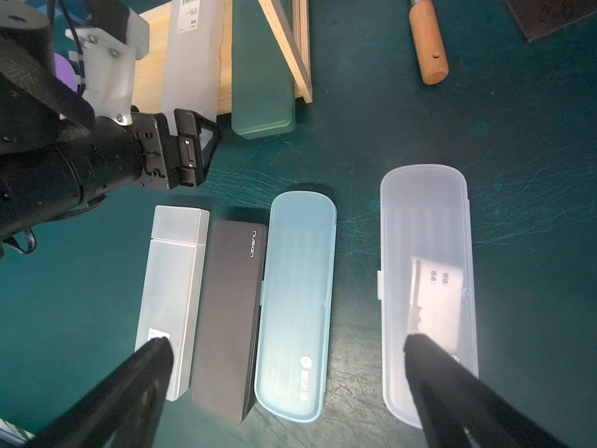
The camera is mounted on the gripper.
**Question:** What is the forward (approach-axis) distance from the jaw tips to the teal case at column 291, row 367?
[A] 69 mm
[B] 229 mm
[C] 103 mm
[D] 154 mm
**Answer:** C

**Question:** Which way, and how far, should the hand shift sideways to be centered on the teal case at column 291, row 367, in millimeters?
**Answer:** right by 8 mm

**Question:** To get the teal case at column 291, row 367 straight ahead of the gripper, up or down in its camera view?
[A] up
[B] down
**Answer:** B

